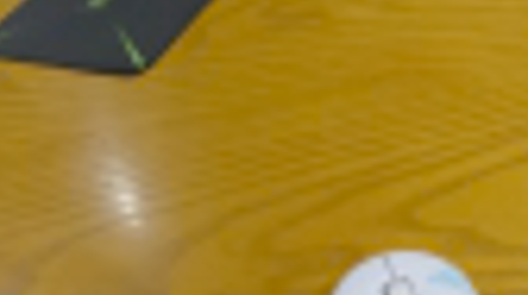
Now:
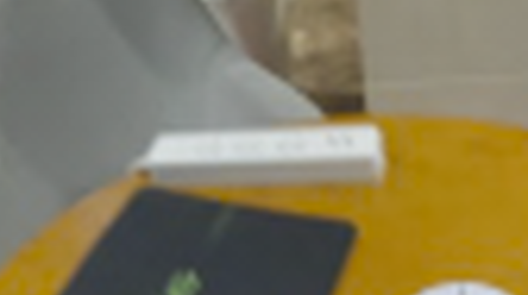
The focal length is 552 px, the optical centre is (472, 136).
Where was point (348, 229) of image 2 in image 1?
out of view
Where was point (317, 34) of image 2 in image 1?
out of view
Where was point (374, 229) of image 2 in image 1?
out of view
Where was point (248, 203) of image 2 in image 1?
out of view
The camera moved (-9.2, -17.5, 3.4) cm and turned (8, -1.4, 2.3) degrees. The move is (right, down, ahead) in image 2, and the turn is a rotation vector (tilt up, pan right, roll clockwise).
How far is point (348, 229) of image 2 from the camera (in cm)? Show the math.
Same point in image 1: out of view, so can't triangulate
Depth: about 44.7 cm
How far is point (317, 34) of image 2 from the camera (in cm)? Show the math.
Same point in image 1: out of view, so can't triangulate
Depth: about 268.6 cm
